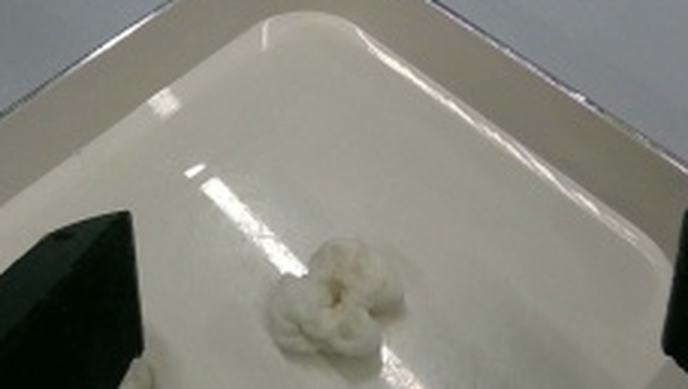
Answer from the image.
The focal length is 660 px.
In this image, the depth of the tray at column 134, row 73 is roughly 16.9 centimeters.
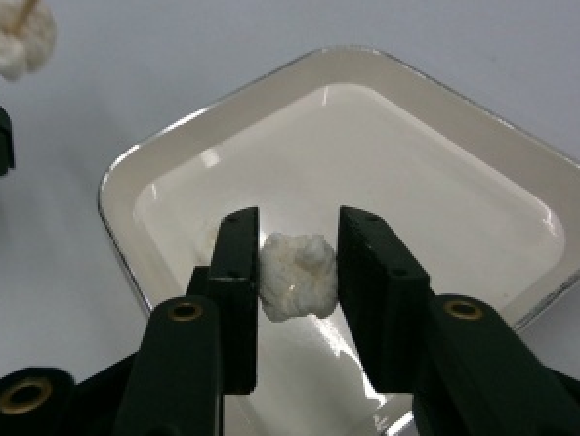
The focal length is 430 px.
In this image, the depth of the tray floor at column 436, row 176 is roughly 17.8 centimeters.
